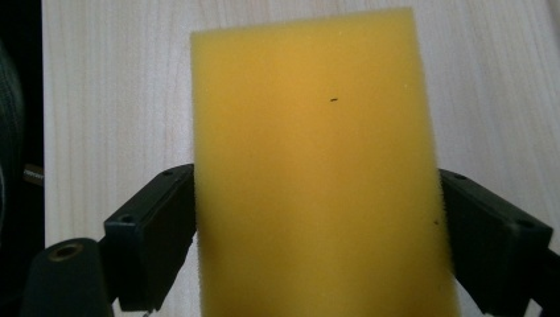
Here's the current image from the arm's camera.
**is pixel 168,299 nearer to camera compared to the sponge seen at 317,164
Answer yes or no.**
no

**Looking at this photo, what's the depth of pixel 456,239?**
about 7 cm

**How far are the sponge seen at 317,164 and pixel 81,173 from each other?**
about 11 cm

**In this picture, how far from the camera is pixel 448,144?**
about 11 cm

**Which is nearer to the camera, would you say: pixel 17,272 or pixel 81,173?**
pixel 81,173

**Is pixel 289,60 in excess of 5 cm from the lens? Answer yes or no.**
yes

